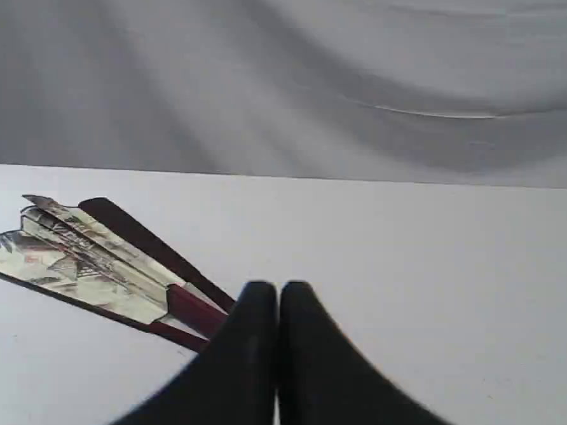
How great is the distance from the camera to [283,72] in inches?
58.07

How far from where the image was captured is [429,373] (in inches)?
16.22

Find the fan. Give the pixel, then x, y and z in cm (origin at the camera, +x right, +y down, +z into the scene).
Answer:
(80,264), at (-17.4, 4.4, 49.7)

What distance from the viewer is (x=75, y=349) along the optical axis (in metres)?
0.414

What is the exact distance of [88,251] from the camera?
51.6 centimetres

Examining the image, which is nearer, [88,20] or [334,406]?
[334,406]

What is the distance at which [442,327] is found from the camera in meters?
0.456

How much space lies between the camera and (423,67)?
1.485m

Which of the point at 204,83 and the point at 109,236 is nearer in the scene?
the point at 109,236

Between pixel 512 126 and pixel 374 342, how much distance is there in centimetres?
132.1

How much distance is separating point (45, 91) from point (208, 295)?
1.182m

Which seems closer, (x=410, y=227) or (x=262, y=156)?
(x=410, y=227)

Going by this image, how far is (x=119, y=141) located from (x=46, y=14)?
1.161ft

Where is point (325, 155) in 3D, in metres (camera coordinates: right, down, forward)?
(0.116, -0.159, 1.595)

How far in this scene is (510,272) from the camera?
53.3 cm

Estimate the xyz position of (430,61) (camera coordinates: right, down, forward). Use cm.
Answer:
(37.8, -39.0, 147.7)

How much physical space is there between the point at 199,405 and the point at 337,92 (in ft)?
4.876

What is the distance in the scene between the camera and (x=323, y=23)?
1.418 meters
